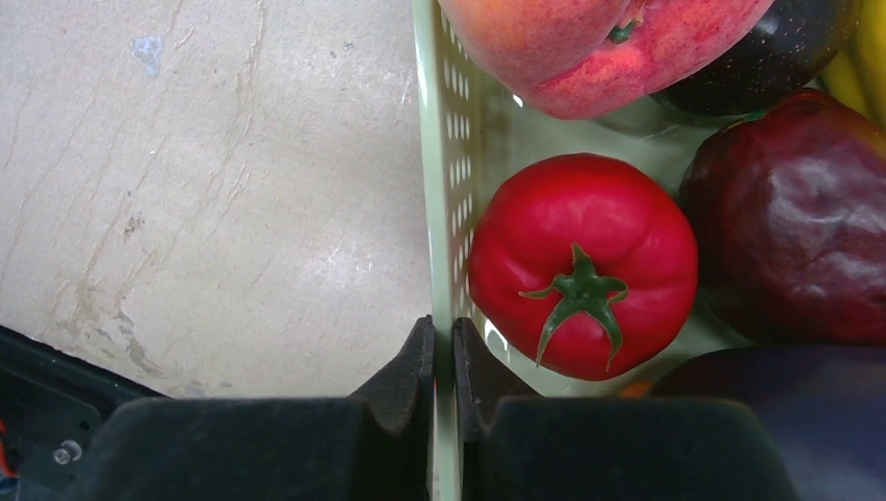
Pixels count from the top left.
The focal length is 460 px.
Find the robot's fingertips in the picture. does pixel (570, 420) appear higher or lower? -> Pixel (570, 420) is lower in the picture.
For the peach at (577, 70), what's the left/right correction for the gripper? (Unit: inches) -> My estimate is 1.2 in to the right.
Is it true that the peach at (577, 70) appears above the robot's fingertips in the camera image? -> Yes.
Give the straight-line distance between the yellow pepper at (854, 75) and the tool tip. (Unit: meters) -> The fingertips are 0.160 m from the yellow pepper at (854, 75).
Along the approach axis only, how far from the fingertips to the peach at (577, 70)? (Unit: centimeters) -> Something like 2.0 cm.
